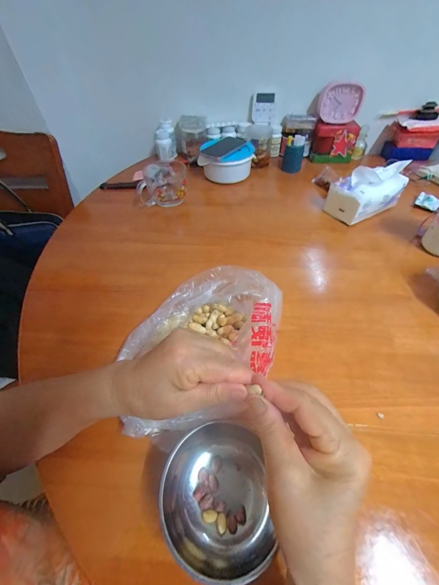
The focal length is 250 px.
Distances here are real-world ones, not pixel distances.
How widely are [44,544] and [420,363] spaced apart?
1.648 feet

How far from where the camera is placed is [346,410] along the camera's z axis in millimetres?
324

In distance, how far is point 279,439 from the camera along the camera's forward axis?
182mm

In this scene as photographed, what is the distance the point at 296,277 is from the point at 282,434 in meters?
0.342

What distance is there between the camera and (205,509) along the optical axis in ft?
0.813

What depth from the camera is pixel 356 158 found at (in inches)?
33.70

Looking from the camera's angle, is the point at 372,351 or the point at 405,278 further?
the point at 405,278

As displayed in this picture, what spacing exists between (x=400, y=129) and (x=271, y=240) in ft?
2.178

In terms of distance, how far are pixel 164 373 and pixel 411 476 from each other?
0.306 meters

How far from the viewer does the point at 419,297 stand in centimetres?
45.2

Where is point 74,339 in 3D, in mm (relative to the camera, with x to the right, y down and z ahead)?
(-236, 75, 402)

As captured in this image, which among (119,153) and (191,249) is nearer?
(191,249)

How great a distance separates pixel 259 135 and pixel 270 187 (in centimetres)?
22.4

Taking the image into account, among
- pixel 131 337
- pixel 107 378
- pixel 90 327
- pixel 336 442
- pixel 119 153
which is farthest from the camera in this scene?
pixel 119 153

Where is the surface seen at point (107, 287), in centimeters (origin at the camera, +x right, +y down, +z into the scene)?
(-21.2, -1.0, 47.1)

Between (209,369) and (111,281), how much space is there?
0.355 m

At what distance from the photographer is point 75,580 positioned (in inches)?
9.59

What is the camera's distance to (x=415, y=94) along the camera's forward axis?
44.94 inches

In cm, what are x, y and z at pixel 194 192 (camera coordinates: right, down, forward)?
(-7.1, -28.7, 71.6)

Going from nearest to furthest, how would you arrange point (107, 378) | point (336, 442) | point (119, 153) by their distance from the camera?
point (336, 442) → point (107, 378) → point (119, 153)

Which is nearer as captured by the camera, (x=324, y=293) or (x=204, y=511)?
(x=204, y=511)

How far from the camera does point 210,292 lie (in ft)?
1.332

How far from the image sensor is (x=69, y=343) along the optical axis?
40.0 cm
